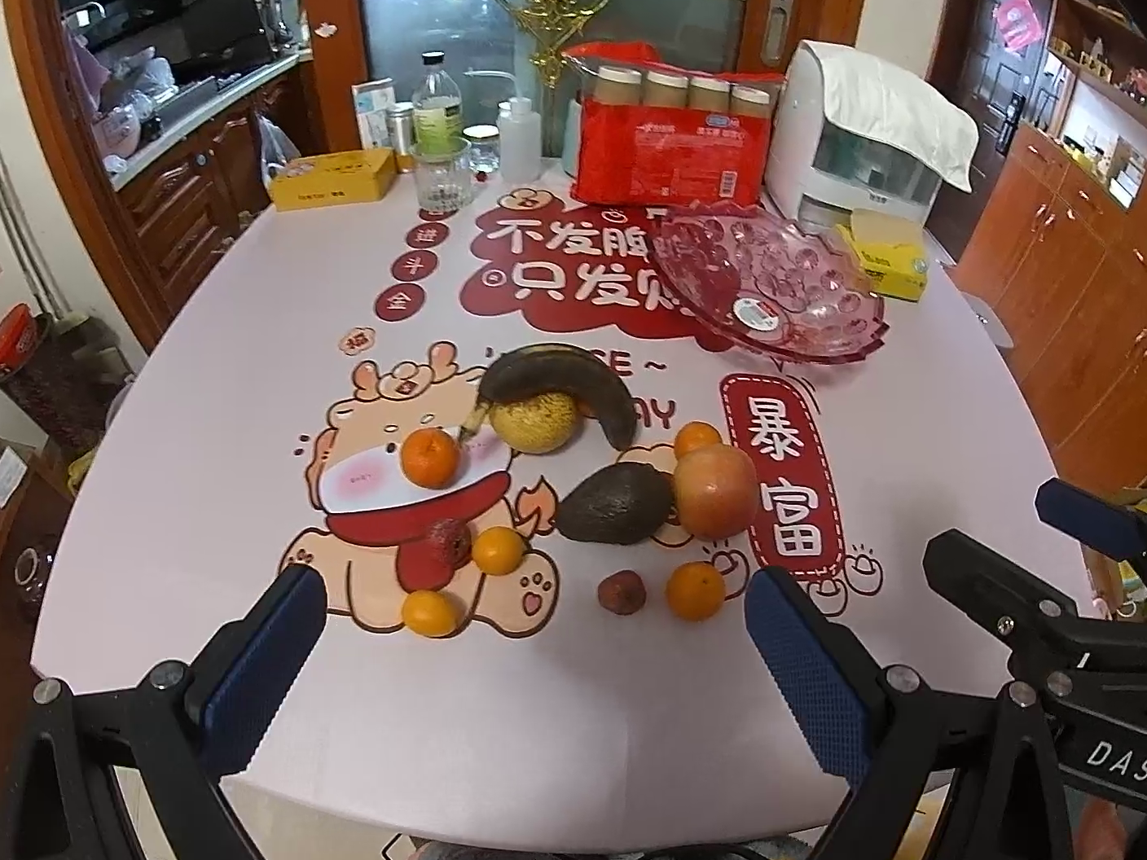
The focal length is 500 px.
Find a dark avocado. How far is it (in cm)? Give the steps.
Position in the image: (625, 502)
Edges: (565, 498), (671, 506)
Span in the image = √((671 − 565)² + (506 − 498)²) = 106 px
True span ≈ 7.1 cm
Distance from the camera = focal length × true span / span in the image = 500 × 7.1 / 106 = 33.5 cm
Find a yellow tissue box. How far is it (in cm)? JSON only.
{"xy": [336, 178], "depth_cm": 61.3}
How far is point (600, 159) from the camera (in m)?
0.56
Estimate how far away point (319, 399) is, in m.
0.42
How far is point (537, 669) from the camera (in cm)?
29.3
